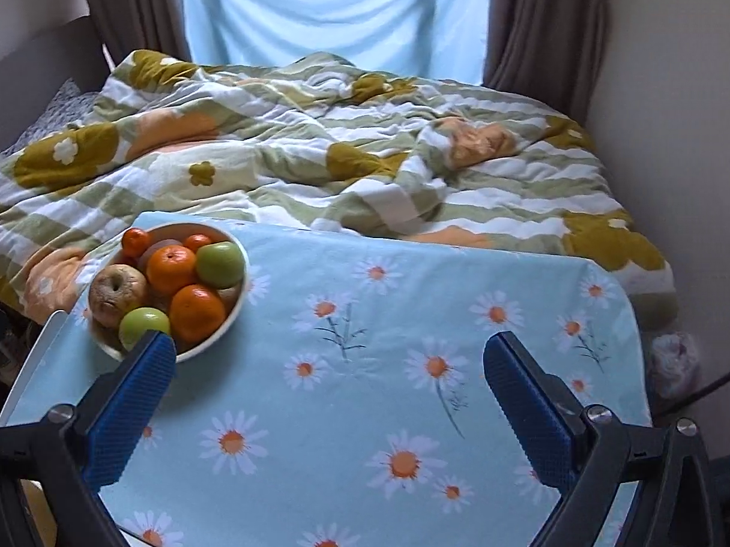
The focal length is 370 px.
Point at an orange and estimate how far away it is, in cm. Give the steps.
Position in the image: (197, 310)
Opposite edges: (181, 288), (207, 337)
Apparent span = sqrt((207 - 181)**2 + (337 - 288)**2) = 55 px
Actual span ~ 5.3 cm
Depth = focal length * actual span / apparent span = 370 * 5.3 / 55 = 35.7 cm
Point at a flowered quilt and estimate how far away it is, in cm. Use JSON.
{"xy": [320, 142], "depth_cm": 86.1}
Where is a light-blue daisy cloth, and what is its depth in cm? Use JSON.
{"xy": [337, 451], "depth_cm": 28.2}
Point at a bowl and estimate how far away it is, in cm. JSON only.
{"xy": [107, 340], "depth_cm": 33.2}
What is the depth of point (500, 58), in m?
1.218
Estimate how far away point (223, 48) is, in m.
1.512
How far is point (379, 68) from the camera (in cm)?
146.3
